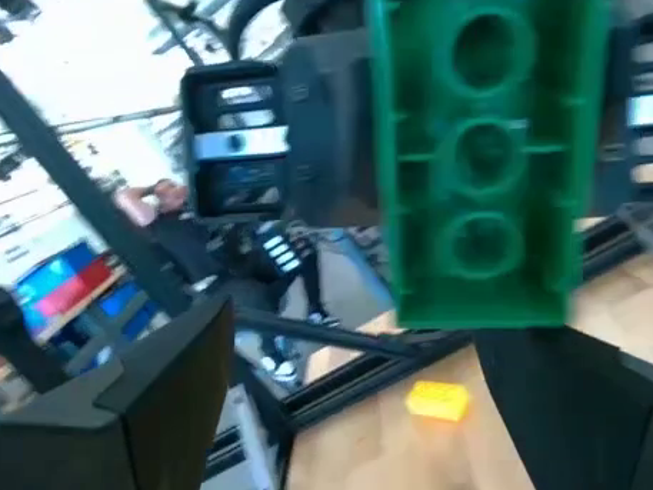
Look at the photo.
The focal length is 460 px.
Q: With the camera turning leftward, would whatever is at the centre of the current view leave the shot earlier or later than the yellow block at pixel (436, 400)?
(1) later
(2) earlier
A: 1
Q: If the wrist camera were remounted upside down, on which side of the yellow block at pixel (436, 400) would the gripper show up in its photos, left or right?
(1) right
(2) left
A: 1
Q: Were the two exactly the same model, which would appear tinier in this gripper's view, the green block at pixel (489, 45) or the yellow block at pixel (436, 400)?
(1) the green block
(2) the yellow block
A: 2
Q: In pixel coordinates with the origin at the top-left and y increasing downward, which has the smaller y value: the yellow block at pixel (436, 400) or the green block at pixel (489, 45)?
(1) the green block
(2) the yellow block
A: 1
